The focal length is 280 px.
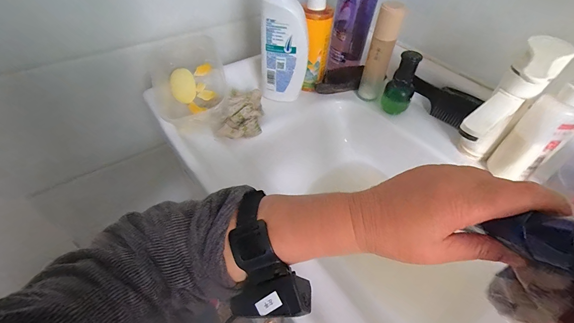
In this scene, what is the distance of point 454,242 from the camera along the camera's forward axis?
21.6cm

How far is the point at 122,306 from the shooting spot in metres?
0.225

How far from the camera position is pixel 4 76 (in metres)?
0.416

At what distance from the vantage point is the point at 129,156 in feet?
2.083

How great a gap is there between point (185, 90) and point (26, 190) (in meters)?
0.382

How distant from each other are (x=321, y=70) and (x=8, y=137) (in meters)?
0.537

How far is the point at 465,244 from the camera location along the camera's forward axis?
0.215 metres

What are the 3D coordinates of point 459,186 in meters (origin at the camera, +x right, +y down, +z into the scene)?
(0.130, 0.019, 0.214)

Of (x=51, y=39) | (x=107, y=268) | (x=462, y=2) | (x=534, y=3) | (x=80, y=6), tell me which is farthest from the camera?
(x=462, y=2)

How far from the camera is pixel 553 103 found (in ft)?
1.137

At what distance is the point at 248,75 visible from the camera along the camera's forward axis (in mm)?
589

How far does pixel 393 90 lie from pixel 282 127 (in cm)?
20.4

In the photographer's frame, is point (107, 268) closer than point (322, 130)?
Yes

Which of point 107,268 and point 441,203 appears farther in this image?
point 107,268

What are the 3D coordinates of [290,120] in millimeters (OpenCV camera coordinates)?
(7, -74, 508)

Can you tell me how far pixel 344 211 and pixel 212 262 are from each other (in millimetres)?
121

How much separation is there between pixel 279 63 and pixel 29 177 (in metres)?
0.508

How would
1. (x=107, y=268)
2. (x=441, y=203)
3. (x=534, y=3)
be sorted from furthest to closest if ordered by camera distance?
1. (x=534, y=3)
2. (x=107, y=268)
3. (x=441, y=203)

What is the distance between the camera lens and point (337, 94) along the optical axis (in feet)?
1.835

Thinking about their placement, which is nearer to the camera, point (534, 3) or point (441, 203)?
point (441, 203)

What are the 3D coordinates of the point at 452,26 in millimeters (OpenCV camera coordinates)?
(278, -226, 476)

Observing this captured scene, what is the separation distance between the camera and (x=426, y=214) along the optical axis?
20.6cm

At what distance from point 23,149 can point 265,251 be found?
1.640ft
